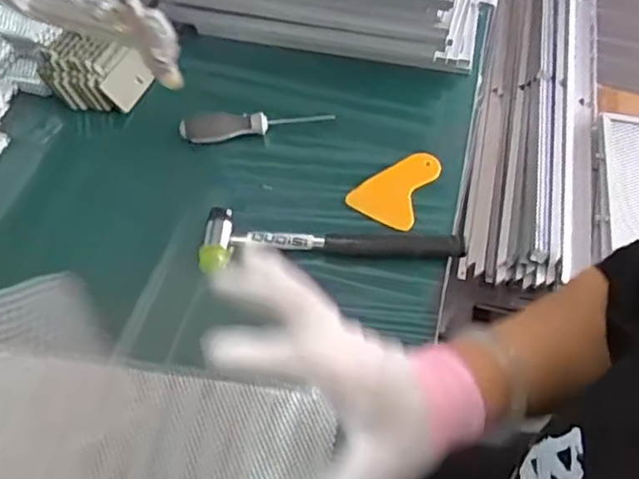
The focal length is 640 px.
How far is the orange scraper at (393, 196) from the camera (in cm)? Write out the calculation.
Opposite edges: (427, 152), (388, 227)
Real size ≈ 8.9 cm
Size in the image = √((427 − 388)² + (227 − 152)²) = 85 px
Depth = focal length × real size ÷ size in the image = 640 × 8.9 ÷ 85 = 67.0 cm
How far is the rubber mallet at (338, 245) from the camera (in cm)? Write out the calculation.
Opposite edges: (198, 252), (460, 236)
Real size ≈ 24.9 cm
Size in the image = √((460 − 198)² + (252 − 236)²) = 262 px
Depth = focal length × real size ÷ size in the image = 640 × 24.9 ÷ 262 = 60.8 cm
